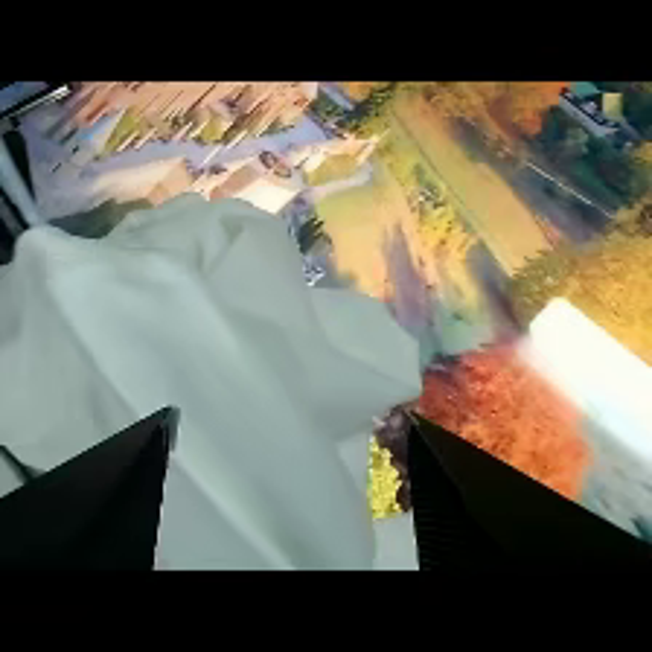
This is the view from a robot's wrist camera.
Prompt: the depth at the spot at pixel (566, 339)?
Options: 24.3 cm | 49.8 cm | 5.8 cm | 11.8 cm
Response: 49.8 cm

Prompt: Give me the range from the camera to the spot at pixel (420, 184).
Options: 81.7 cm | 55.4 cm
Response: 55.4 cm

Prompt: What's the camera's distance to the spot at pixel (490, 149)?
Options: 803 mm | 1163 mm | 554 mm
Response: 554 mm

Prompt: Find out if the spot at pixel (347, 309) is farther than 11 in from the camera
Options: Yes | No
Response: Yes

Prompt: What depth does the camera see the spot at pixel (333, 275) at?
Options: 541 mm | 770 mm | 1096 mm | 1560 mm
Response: 541 mm

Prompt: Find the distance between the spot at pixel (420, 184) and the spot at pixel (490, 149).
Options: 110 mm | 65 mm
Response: 65 mm

